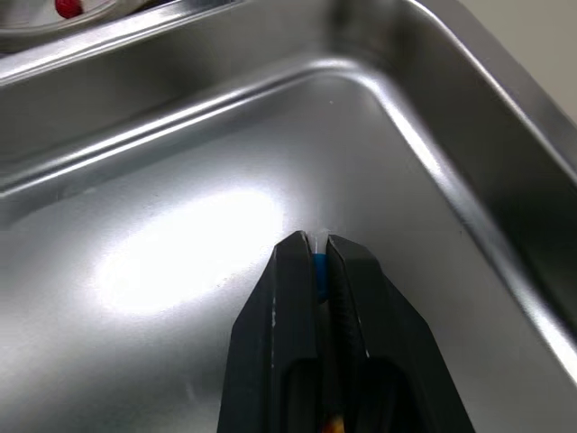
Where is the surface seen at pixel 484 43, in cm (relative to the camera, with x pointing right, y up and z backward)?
(5.8, 5.2, -10.3)

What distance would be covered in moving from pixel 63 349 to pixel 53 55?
8.6cm

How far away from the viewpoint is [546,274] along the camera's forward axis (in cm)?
9.7

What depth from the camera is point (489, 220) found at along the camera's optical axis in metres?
0.11

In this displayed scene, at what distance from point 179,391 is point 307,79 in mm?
113

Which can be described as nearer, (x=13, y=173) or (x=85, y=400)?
(x=85, y=400)

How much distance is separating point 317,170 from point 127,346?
0.266 ft

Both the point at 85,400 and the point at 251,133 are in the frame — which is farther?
the point at 251,133

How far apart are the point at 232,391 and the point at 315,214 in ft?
0.23

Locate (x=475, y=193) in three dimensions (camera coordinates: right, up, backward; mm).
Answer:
(60, 8, -113)

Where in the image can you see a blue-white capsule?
[317, 265]

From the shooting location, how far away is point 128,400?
95 millimetres

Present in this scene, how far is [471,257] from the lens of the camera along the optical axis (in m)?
0.11

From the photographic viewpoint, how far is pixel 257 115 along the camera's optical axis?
130 mm

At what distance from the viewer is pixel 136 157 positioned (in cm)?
12.3

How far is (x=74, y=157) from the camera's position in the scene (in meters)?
0.12

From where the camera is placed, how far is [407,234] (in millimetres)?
113
